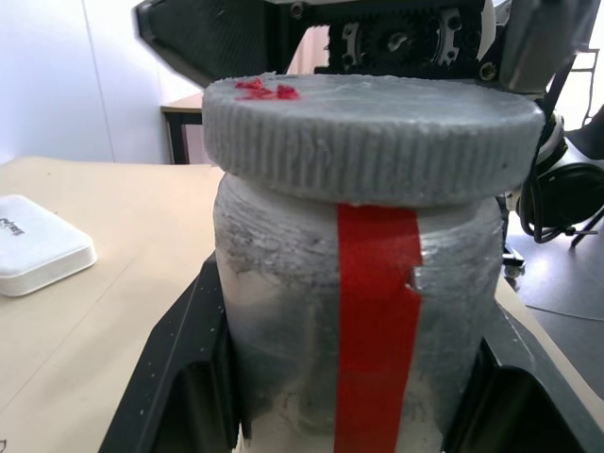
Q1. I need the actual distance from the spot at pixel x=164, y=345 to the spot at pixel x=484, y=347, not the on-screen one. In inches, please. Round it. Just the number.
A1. 2

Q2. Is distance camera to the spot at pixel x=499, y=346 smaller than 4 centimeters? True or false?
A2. False

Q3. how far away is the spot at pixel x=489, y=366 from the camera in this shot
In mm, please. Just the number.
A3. 60

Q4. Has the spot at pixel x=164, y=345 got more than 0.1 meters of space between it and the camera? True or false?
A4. False

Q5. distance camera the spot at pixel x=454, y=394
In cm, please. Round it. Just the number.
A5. 6

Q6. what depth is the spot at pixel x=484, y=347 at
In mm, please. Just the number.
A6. 62

